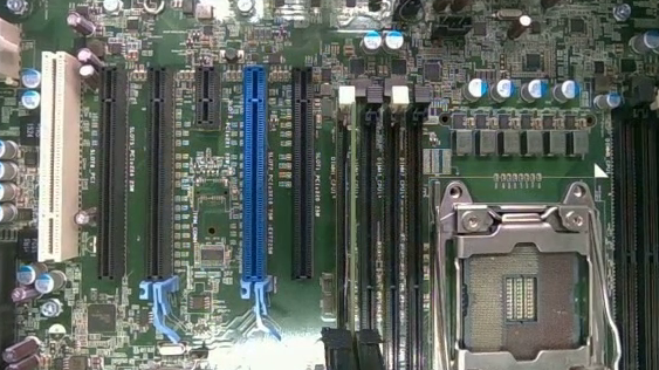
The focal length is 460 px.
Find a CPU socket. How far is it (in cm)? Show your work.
Pixel: (524, 324)
Endpoints: (432, 297), (609, 298)
Apparent size = sqrt((609 - 432)^2 + (298 - 297)^2) = 177 px
Physical size: about 7.8 cm
Distance = focal length * physical size / apparent size = 460 * 7.8 / 177 = 20.3 cm
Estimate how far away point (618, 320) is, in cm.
20.3
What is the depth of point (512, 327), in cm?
20.0
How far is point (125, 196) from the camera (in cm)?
19.9
